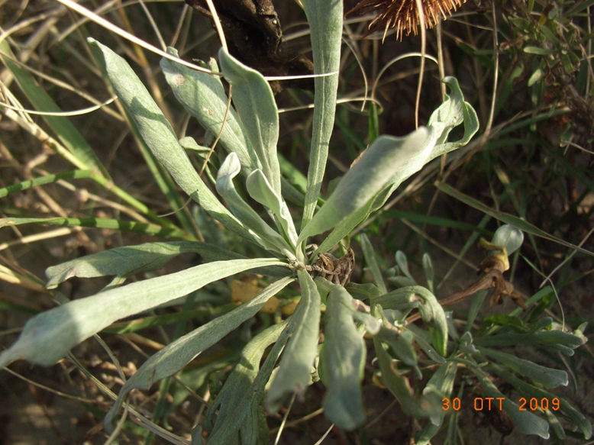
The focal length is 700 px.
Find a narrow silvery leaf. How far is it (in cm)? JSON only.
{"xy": [159, 134], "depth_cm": 20.7}
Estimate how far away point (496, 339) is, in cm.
23.2
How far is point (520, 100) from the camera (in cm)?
28.8
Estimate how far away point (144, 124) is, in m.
0.204
